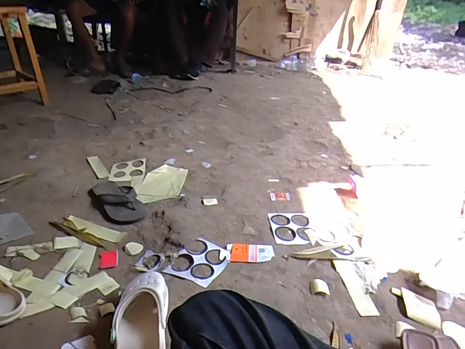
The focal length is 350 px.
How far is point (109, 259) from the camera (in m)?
0.93
